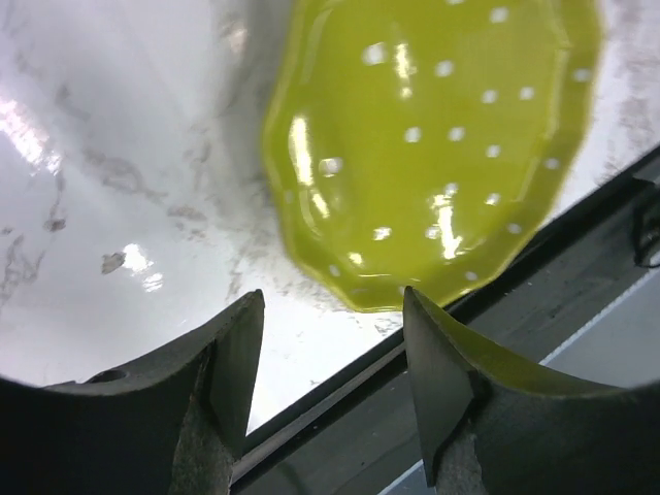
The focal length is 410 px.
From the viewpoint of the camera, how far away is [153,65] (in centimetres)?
14.2

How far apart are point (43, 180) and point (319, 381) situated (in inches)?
7.12

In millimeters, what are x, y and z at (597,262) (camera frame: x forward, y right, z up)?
(354, 232, -12)

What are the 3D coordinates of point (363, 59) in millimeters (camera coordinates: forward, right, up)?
(167, 11, 79)

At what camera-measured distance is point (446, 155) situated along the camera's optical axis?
0.210m

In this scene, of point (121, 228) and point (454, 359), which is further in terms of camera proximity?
point (121, 228)

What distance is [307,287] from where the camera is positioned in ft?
0.713

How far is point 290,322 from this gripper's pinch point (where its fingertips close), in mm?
79

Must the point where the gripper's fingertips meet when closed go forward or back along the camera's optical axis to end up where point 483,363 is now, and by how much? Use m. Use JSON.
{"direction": "back", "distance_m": 0.068}

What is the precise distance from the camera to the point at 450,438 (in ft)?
0.291

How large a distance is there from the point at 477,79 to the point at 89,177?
179mm

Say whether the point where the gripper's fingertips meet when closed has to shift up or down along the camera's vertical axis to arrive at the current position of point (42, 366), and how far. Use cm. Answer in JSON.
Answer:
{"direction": "down", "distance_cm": 3.1}

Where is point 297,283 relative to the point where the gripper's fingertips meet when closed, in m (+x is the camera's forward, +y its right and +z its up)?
(0.064, -0.019, 0.001)

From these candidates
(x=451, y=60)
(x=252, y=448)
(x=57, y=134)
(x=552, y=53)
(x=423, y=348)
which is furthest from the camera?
(x=252, y=448)

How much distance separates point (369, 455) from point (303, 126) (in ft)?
0.843

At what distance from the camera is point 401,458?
333 millimetres

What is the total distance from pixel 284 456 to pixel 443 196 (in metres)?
0.196

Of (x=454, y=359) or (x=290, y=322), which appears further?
(x=290, y=322)

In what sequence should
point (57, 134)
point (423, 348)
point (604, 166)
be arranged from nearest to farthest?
point (423, 348) → point (57, 134) → point (604, 166)

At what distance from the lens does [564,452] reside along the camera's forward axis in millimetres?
50

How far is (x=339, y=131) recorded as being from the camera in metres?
0.176

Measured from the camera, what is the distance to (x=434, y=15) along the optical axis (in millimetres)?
174

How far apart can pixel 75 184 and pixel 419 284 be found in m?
0.176

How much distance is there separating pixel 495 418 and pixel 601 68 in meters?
0.278

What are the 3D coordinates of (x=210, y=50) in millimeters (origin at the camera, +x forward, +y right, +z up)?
(148, -46, 74)

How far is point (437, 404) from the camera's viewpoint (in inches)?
3.88

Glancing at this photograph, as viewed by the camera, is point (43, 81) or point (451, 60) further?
point (451, 60)
